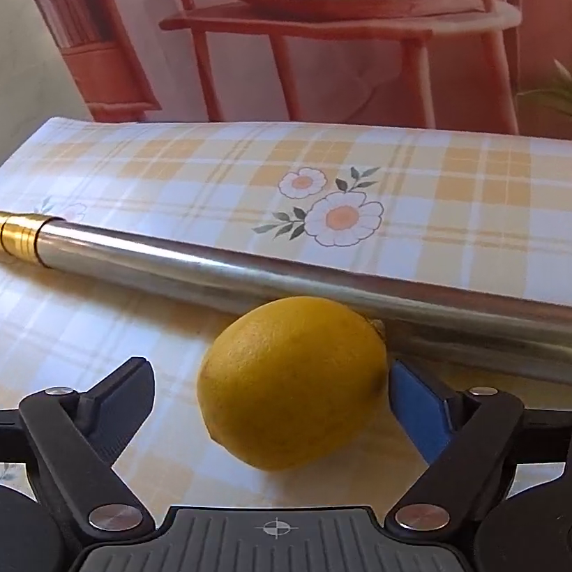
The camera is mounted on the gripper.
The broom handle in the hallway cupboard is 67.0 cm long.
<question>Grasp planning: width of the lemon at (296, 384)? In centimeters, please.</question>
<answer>6.2</answer>
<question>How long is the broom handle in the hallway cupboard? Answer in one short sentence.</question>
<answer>The broom handle is 67.0 cm long.</answer>
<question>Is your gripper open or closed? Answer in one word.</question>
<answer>Open</answer>
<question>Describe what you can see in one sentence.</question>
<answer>A yellow lemon sits between the open fingers of my gripper, in front of a shiny metal tube on a checked, flower-patterned tablecloth.</answer>
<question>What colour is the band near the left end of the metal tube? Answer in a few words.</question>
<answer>Shiny gold.</answer>
